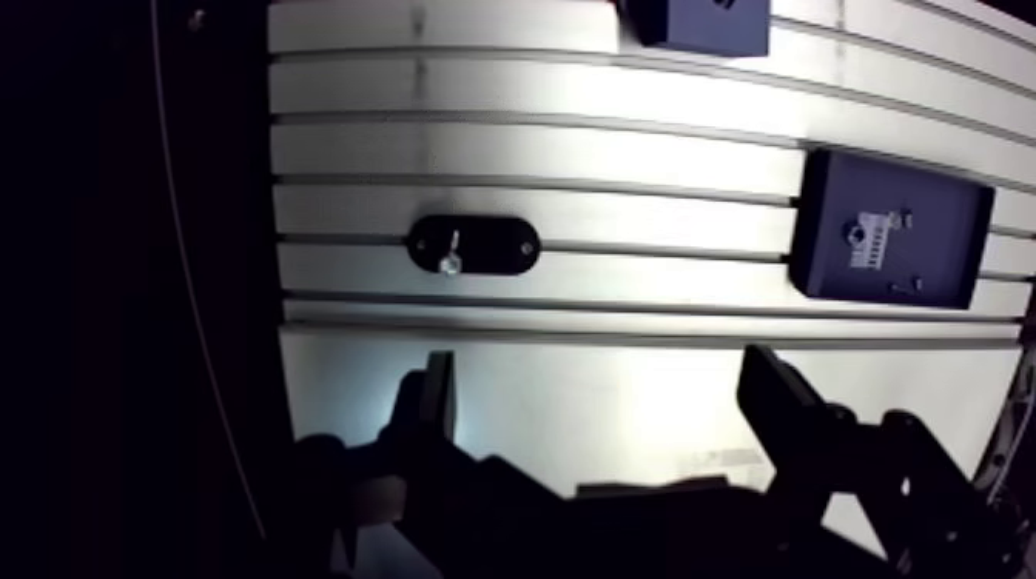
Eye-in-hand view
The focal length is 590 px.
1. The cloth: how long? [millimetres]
not in frame
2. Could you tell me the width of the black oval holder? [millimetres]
44 mm
